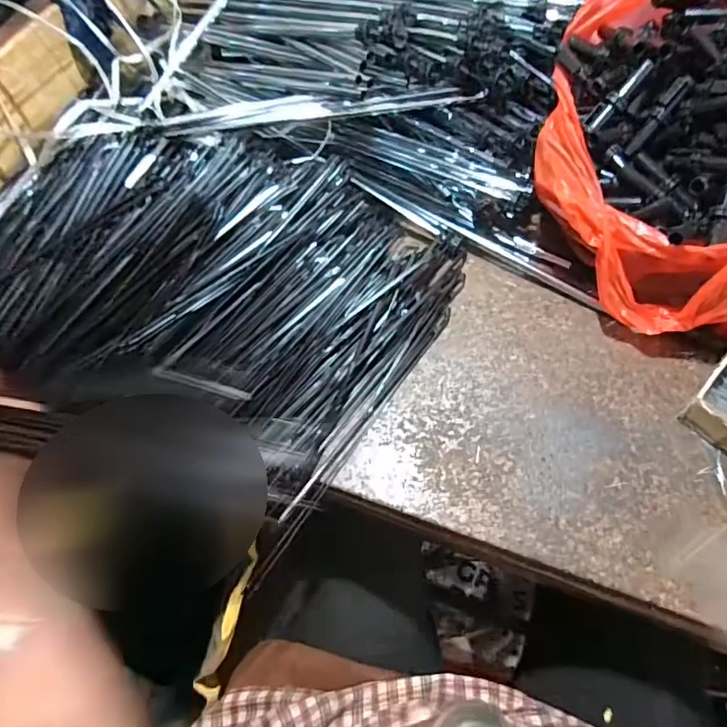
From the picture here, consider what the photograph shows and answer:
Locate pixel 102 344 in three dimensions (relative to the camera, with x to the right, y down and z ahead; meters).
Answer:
(-0.208, -0.014, 0.444)

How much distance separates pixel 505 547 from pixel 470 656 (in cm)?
79.1

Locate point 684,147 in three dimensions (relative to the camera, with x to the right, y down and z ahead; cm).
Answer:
(27.9, -18.7, 41.2)

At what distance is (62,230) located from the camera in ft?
1.68

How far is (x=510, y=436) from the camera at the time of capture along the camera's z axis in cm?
42.8

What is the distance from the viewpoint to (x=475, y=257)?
0.52 m

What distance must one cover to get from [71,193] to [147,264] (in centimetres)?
11.9

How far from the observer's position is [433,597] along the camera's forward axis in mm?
1049

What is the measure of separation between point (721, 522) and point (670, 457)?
6.2 centimetres

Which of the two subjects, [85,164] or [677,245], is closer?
[677,245]

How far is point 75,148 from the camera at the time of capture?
52.7cm

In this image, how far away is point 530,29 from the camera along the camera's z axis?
19.53 inches

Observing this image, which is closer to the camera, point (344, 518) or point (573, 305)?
point (573, 305)

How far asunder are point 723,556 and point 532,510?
0.577 feet

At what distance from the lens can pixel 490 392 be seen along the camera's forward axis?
45.0 cm

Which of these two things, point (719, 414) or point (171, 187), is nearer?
point (719, 414)

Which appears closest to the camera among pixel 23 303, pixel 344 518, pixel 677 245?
pixel 677 245

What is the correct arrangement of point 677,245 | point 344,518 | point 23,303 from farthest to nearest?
point 344,518, point 23,303, point 677,245

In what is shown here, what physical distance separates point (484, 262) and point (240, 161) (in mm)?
256

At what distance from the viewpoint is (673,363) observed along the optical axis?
17.54 inches

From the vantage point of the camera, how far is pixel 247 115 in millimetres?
520

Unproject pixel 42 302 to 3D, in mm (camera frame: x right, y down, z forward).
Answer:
(-274, -52, 482)

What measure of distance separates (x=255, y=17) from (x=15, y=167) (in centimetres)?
30.5
